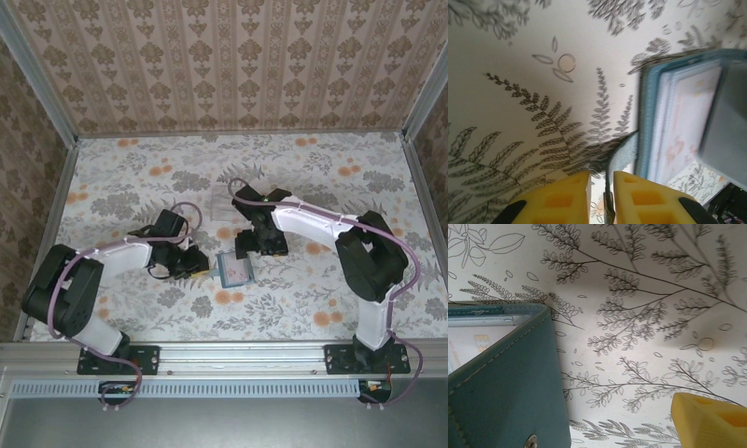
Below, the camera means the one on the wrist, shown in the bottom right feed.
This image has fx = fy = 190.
Are my fingertips within 6 inches of the pale card at 470,341?
1: No 2: Yes
Answer:
2
Where does the small metal stud at 531,439 sit, left or right, with respect to the gripper?
1: right 2: left
Answer:
2
